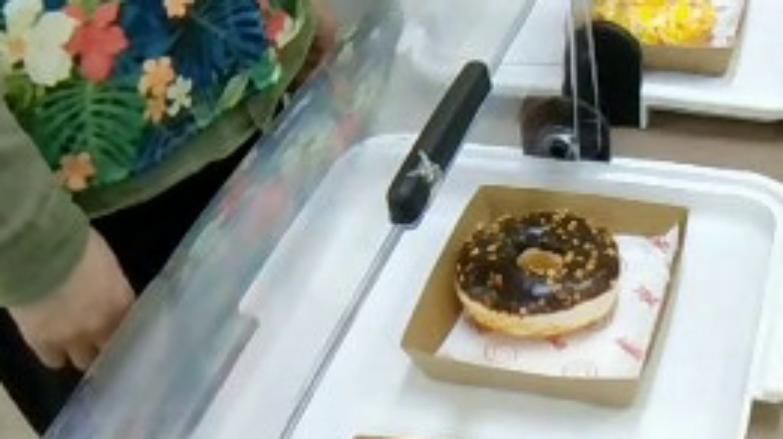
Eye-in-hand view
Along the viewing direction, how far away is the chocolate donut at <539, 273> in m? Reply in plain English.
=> The camera sees the chocolate donut at <539, 273> at a depth of 0.600 m.
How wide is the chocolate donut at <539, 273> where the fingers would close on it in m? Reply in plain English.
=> A gripper closing on the chocolate donut at <539, 273> needs an opening of about 0.091 m.
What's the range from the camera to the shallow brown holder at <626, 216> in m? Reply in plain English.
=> The camera is separated from the shallow brown holder at <626, 216> by 0.645 m.
